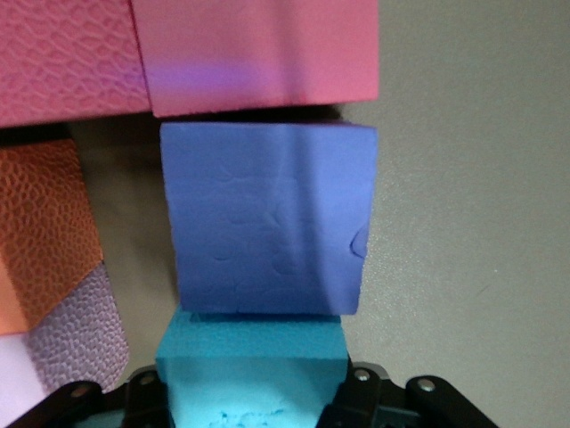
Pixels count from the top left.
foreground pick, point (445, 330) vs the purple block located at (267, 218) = purple block located at (267, 218)
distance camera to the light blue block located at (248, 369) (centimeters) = 11
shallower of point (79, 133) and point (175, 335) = point (175, 335)
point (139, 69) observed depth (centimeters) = 9
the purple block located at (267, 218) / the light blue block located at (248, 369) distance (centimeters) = 5
